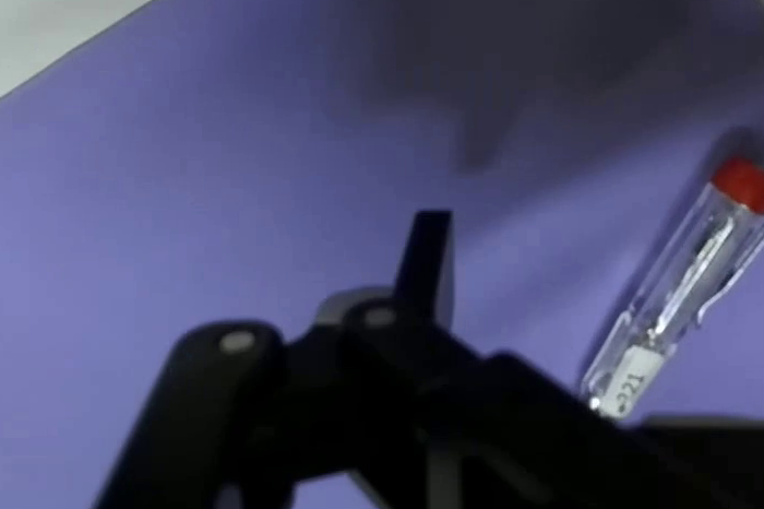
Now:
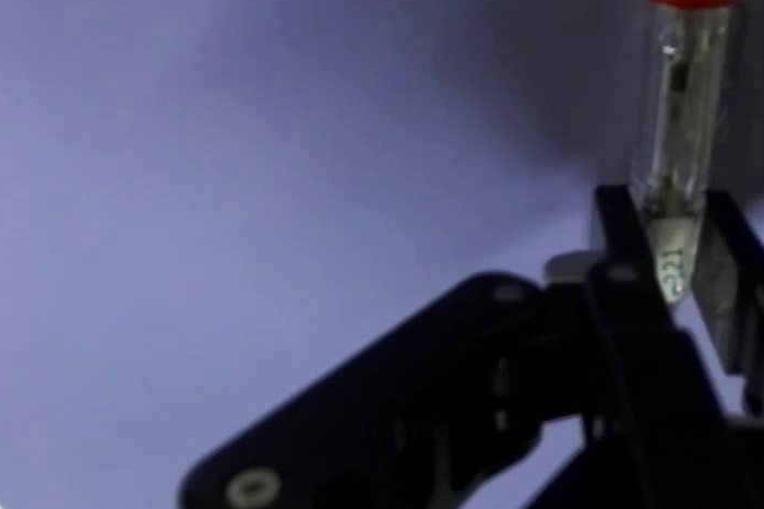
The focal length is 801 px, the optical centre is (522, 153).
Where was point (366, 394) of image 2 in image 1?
on the gripper
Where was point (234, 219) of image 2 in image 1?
hidden
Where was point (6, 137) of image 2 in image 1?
[68, 319]
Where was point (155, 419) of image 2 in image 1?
out of view
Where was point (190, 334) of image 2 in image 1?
hidden
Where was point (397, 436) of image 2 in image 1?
on the gripper
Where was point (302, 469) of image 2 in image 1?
on the gripper
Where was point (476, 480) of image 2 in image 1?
on the gripper
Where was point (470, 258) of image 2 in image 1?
hidden
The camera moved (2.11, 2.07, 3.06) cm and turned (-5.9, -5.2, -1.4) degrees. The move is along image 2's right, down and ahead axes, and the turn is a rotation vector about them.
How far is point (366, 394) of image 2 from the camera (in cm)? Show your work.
Match in image 1: it moves with the camera, so can't triangulate
Depth ≈ 9.7 cm
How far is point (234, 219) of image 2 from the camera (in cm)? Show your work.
Match in image 1: hidden, so can't triangulate
Depth ≈ 18.3 cm
